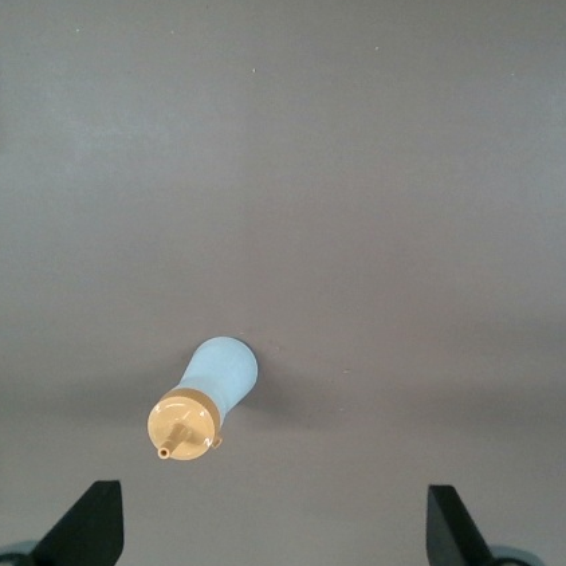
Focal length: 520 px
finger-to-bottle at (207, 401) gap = 25.1 cm
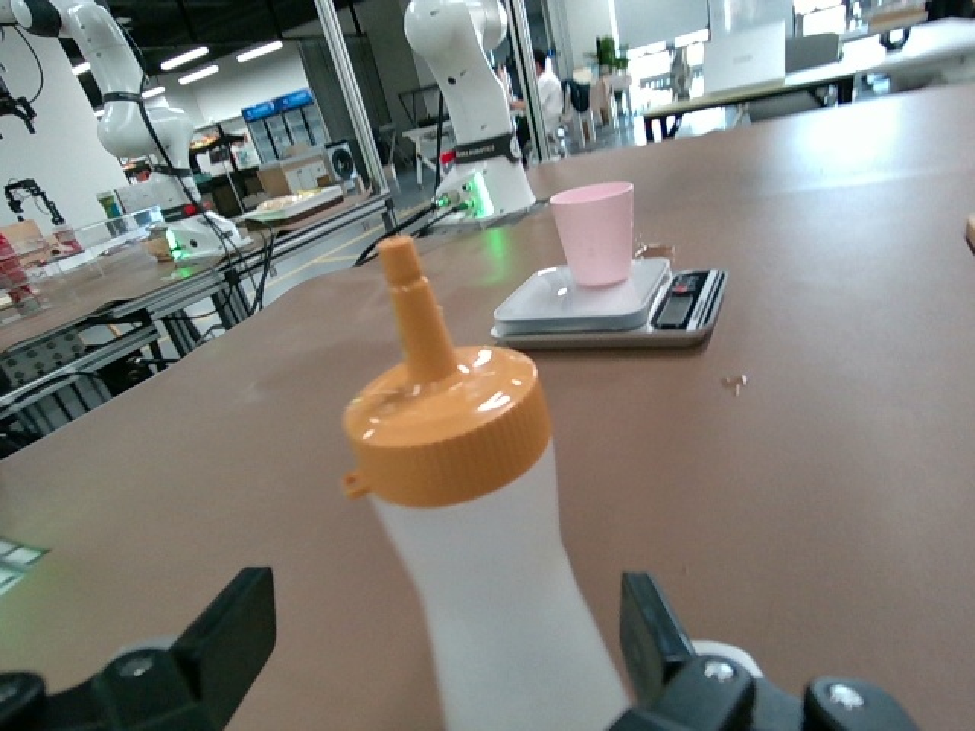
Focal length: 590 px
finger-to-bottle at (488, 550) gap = 1.3 cm
